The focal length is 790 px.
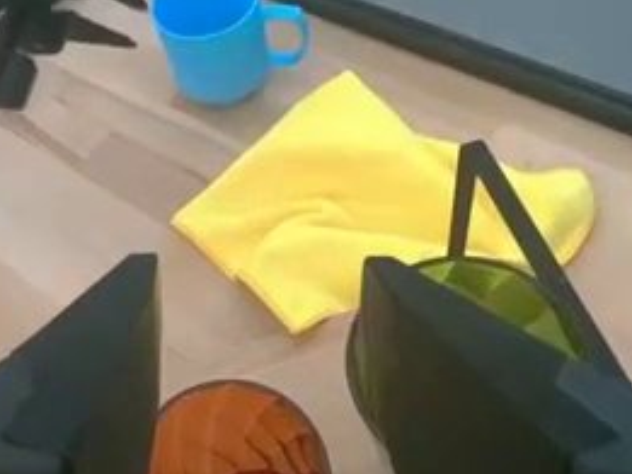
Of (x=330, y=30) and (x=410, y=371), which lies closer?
(x=410, y=371)

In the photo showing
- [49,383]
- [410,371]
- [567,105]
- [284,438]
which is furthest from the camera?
[567,105]

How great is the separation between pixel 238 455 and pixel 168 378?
0.469ft

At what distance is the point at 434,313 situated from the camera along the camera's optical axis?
0.293 ft

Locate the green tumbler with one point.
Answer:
[497, 305]

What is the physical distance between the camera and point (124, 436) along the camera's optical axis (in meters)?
0.077

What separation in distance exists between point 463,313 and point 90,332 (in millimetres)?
39

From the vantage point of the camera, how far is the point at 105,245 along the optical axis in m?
0.602

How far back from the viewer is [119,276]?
9.3cm

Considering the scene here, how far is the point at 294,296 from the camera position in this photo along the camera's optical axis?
0.523 metres

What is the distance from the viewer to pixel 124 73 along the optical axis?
695mm

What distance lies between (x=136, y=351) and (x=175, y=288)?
1.657ft

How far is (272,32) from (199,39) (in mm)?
128

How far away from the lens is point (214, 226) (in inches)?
22.93

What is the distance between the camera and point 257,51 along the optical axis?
630 millimetres

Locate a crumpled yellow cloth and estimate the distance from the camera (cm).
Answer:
(364, 197), 57.4 cm

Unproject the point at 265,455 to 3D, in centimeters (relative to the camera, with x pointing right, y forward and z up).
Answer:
(-2.7, 41.5, -11.0)

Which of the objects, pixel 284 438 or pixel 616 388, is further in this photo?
pixel 284 438

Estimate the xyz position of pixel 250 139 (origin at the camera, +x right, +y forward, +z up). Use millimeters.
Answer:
(-54, 641, 80)
